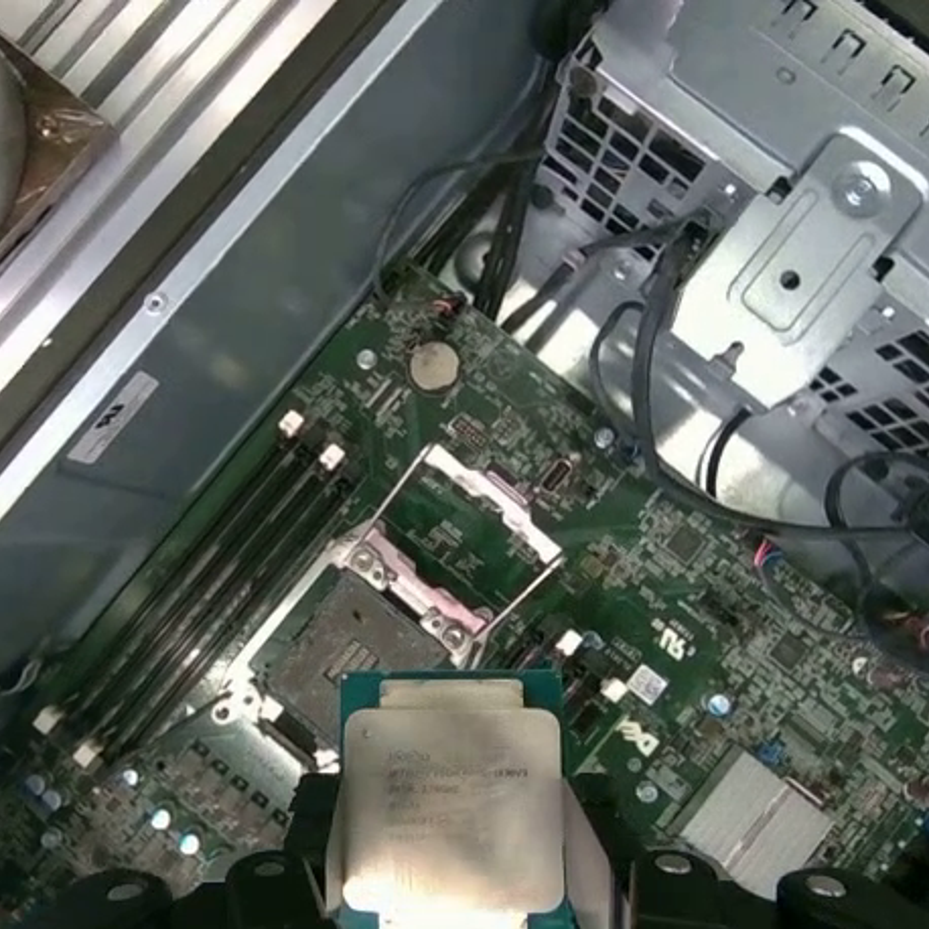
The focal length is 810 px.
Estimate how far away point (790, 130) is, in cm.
24.9
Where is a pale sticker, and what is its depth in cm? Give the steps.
Position in the image: (136, 396)
Opposite edges: (78, 461), (150, 376)
Size in the image = √((150 − 78)² + (461 − 376)²) = 111 px
Actual size ≈ 3.0 cm
Distance = focal length × actual size / size in the image = 810 × 3.0 / 111 = 21.9 cm
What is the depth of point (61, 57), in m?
0.37
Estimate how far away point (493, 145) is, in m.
0.33
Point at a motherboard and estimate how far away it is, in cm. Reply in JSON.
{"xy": [435, 508], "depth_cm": 32.4}
